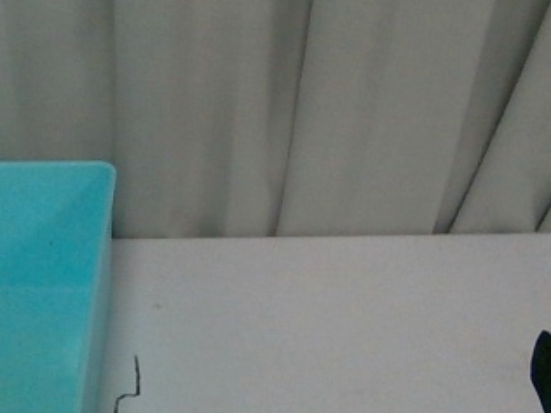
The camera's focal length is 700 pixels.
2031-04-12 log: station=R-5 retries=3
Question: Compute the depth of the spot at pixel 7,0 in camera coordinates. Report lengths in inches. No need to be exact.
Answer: approx. 16 inches

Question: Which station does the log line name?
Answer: The log line names station R-5.

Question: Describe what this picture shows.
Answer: A light-coloured surface in front of a grey curtain, with a blue plastic container on the left, a thin dark squiggly line near the bottom and part of a black object at the right edge.

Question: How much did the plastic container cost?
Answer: I can't tell its price from the photo.

